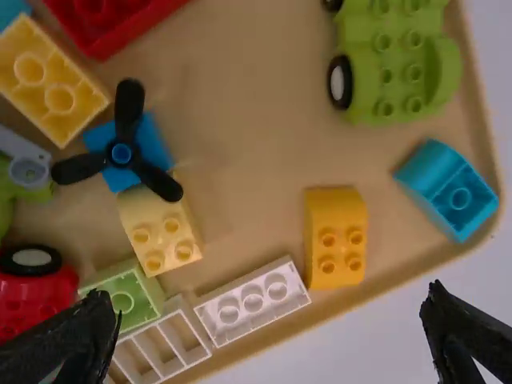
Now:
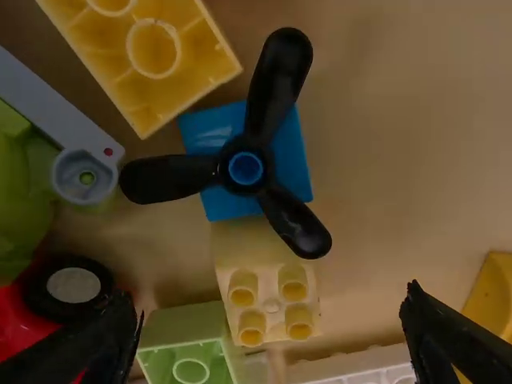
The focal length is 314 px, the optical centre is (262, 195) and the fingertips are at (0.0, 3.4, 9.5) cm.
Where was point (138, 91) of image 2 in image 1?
[56, 123]
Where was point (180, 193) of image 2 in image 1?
[86, 174]
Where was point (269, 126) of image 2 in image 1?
[129, 128]
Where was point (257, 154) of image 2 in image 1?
[125, 144]
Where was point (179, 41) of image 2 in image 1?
[74, 93]
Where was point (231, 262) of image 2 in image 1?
[131, 217]
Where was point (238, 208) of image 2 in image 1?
[126, 180]
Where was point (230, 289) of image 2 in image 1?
[132, 233]
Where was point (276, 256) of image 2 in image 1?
[159, 209]
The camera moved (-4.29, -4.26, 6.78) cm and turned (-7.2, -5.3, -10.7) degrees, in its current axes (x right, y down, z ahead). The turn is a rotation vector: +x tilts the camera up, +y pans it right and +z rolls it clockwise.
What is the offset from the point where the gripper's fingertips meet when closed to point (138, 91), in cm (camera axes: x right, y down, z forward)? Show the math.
Same point in image 1: (56, 123)
Lens distortion: small
Corrected for the turn = (56, 123) rotated by (7.2, 5.3, 10.7) degrees = (107, 51)
Parallax in y = 51 − 91 = -40 px
Pixels from centre = 51 − 195 = -144 px
Depth = (focal length × move down − pixels from centre × move ahead) / parallax = (314 × (-4.26) − (-144) × 6.78) / (-40) = (-1337.64 − (-976.32)) / (-40) = -361.32 / (-40) = 9.0 cm
Right of the camera = (x − centre x) × depth / focal length = (138 − 262) × 9.0 / 314 = -3.6 cm
Down from the camera = (y − centre y) × depth / focal length = (91 − 195) × 9.0 / 314 = -3.0 cm
From the fingertips = (right, down, depth) − fingertips = (-3.6, -3.0, 9.0) − (0.0, 3.4, 9.5) = (-3.6, -6.4, -0.5) cm
Would closing now pinch that exact spot? no
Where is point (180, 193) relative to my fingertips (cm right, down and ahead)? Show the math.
Same point in image 1: (86, 174)
Lens distortion: small
Corrected for the turn = (86, 174) rotated by (7.2, 5.3, 10.7) degrees = (129, 107)
Parallax in y = 107 − 193 = -86 px
Pixels from centre = 107 − 195 = -88 px
Depth = (focal length × move down − pixels from centre × move ahead) / parallax = (314 × (-4.26) − (-88) × 6.78) / (-86) = (-1337.64 − (-596.64)) / (-86) = -741 / (-86) = 8.6 cm
Right of the camera = (x − centre x) × depth / focal length = (180 − 262) × 8.6 / 314 = -2.2 cm
Down from the camera = (y − centre y) × depth / focal length = (193 − 195) × 8.6 / 314 = -0.1 cm
From the fingertips = (right, down, depth) − fingertips = (-2.2, -0.1, 8.6) − (0.0, 3.4, 9.5) = (-2.2, -3.5, -0.9) cm
Would closing now pinch that exact spot? no
